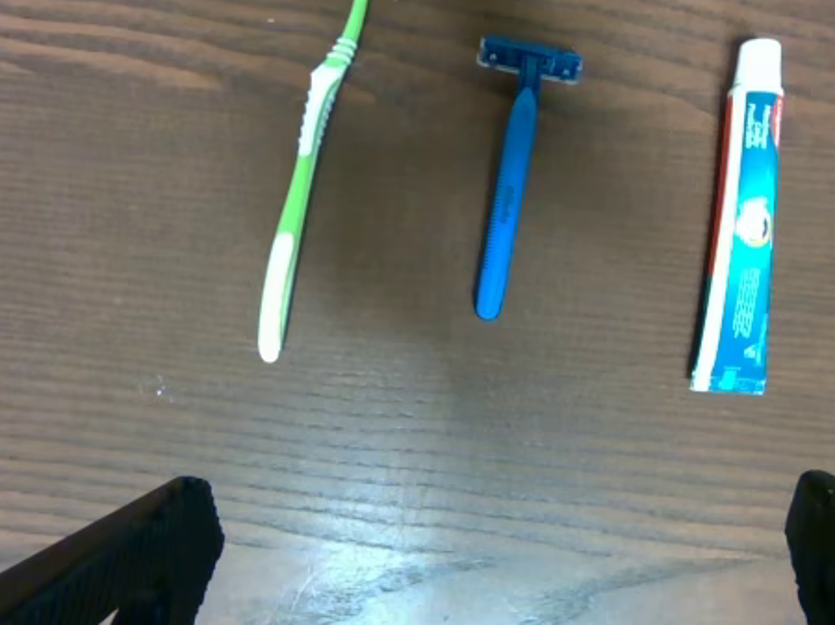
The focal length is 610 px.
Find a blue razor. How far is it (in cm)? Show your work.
Position in the image: (531, 60)
Edge pixels: (480, 317), (533, 45)
Apparent size = √((533 - 480)² + (317 - 45)²) = 277 px
Physical size ≈ 11.1 cm
Depth = focal length · physical size / apparent size = 610 · 11.1 / 277 = 24.4 cm
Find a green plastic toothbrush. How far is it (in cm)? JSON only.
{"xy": [275, 312], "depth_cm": 22.8}
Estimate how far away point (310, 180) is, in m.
0.235
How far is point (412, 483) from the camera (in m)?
0.240
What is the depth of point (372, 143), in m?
0.246
